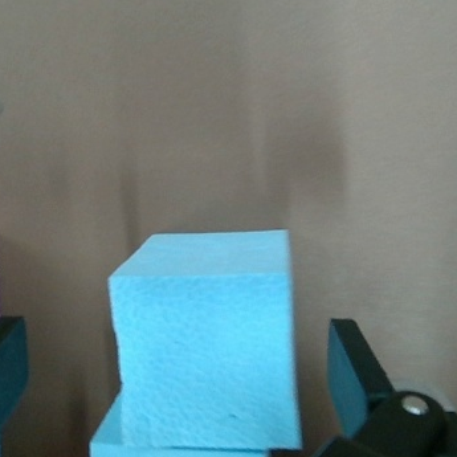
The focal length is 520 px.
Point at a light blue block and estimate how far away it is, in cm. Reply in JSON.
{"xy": [200, 301], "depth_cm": 16.0}
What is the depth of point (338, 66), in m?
0.211
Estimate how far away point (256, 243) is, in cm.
20.0
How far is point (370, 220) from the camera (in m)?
0.213
